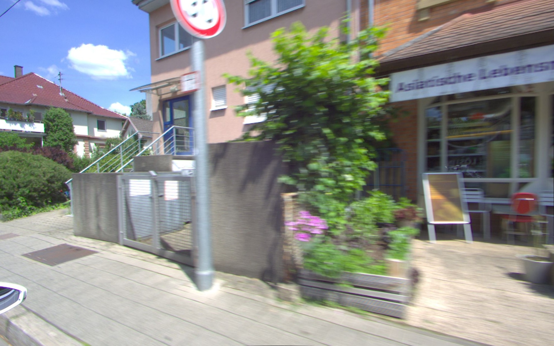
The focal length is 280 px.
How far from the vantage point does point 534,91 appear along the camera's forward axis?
16.9 ft

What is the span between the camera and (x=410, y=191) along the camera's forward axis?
20.8 feet

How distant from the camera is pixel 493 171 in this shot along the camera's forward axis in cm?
555

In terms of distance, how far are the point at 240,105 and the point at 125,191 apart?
9.45 feet

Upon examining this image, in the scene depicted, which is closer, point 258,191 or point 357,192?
point 258,191

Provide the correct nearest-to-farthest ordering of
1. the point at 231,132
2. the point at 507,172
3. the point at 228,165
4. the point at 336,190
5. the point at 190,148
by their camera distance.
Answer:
the point at 228,165 < the point at 336,190 < the point at 507,172 < the point at 231,132 < the point at 190,148

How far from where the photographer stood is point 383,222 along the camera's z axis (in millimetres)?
4590

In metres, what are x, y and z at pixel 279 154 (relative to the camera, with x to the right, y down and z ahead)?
(0.02, -0.26, 3.17)

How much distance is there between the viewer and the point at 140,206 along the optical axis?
190 inches

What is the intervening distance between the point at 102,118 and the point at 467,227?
36.0m

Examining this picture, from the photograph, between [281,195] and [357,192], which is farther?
[357,192]

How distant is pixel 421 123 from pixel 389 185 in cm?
148

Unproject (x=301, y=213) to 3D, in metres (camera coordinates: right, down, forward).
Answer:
(0.28, 0.40, 3.31)

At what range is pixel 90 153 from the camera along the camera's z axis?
30.5 m

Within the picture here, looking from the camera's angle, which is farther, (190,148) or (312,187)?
(190,148)

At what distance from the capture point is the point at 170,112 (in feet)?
35.7

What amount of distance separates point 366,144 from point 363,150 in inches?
10.4

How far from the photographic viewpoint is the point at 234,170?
3.51 m

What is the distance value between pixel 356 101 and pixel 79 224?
576cm

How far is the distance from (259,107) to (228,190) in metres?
1.07

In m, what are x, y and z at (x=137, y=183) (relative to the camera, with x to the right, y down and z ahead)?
(-2.60, 0.09, 5.25)

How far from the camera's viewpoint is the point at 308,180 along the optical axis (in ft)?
11.2

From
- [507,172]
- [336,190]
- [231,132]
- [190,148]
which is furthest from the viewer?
[190,148]
